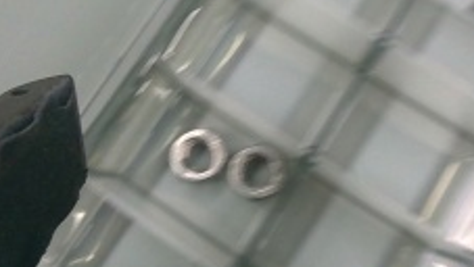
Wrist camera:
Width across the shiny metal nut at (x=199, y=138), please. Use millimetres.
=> Looks like 24 mm.
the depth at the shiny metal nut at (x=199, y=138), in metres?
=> Approximately 0.189 m.
